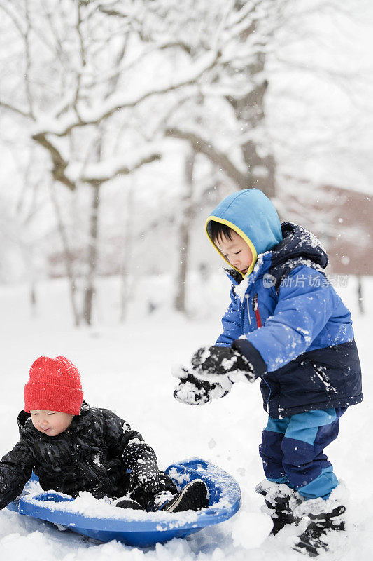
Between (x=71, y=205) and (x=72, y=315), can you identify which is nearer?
(x=71, y=205)

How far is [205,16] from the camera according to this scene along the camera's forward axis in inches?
320

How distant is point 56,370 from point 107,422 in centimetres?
32

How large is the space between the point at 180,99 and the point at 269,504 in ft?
22.8

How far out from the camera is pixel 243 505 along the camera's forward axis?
2.15 meters

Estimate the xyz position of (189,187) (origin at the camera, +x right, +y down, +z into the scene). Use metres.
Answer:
(0.07, -2.39, 12.63)

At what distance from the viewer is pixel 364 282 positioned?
495 inches

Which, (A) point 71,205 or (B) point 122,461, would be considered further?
(A) point 71,205

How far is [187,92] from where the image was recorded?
25.6 feet

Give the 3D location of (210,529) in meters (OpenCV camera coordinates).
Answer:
(0.09, 0.96, 1.89)

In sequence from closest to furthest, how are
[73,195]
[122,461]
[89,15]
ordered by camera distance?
[122,461] → [89,15] → [73,195]

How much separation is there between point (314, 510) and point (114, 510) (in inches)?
27.7

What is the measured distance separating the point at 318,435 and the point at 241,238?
761mm

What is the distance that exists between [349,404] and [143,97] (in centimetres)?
558

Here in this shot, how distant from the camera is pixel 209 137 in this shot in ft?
30.8

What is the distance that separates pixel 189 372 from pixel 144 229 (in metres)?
13.1

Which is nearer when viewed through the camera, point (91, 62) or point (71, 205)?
point (91, 62)

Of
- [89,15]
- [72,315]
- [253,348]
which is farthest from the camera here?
[72,315]

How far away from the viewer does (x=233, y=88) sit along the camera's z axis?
26.7 ft

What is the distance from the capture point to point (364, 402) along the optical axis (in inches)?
135

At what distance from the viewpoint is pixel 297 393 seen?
5.80 ft

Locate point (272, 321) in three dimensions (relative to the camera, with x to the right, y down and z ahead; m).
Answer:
(0.27, 0.13, 1.55)

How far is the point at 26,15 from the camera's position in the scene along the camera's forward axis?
22.2ft
